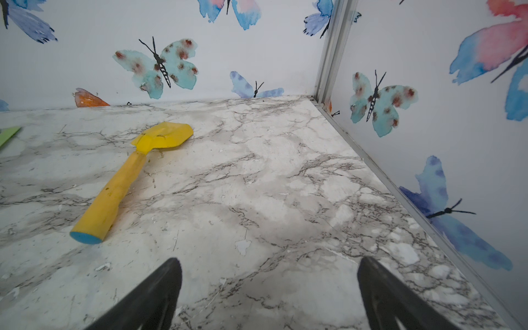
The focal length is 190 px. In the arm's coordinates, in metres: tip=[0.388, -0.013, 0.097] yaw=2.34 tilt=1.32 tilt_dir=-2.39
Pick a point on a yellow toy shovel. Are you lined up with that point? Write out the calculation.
Yellow toy shovel: at (128, 176)
Going straight down, the gripper lands at: (258, 316)
Gap right in the picture ~ -0.154 m
Gap up in the picture ~ 0.110 m
Picture right, in the arm's axes = (cos(yaw), sin(yaw)) = (cos(2.34), sin(2.34)) = (-0.696, 0.718)
Picture up, in the arm's axes = (-sin(yaw), cos(yaw)) = (-0.718, -0.696)
Move = gap right * picture right + gap up * picture up = -0.154 * (-0.696, 0.718) + 0.110 * (-0.718, -0.696) = (0.028, -0.187) m
Goal = tip + move = (0.388, -0.013) + (0.028, -0.187) = (0.416, -0.200) m
Distance to move = sqrt(0.028**2 + (-0.187)**2) = 0.189 m
Lined up (within 0.02 m)? 0.189 >= 0.02, so no
